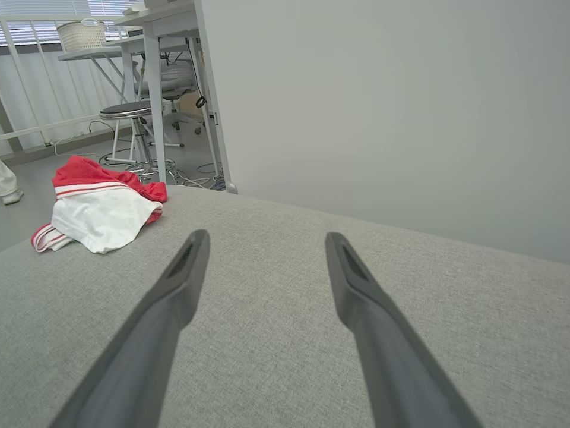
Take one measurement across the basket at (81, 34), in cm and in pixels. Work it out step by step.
Actual size ≈ 28.0 cm
Edges: (59, 38), (104, 30)
Size in pixels = √((104 − 59)² + (38 − 30)²) = 46 px
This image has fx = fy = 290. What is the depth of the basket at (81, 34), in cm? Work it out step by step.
Depth = focal length × actual size ÷ size in pixels = 290 × 28.0 ÷ 46 = 176.5 cm
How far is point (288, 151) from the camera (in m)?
0.71
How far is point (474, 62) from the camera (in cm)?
41.5
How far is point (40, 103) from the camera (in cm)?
270.1
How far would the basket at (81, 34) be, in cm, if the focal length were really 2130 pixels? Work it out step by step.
Depth = focal length × actual size ÷ size in pixels = 2130 × 28.0 ÷ 46 = 1296.5 cm
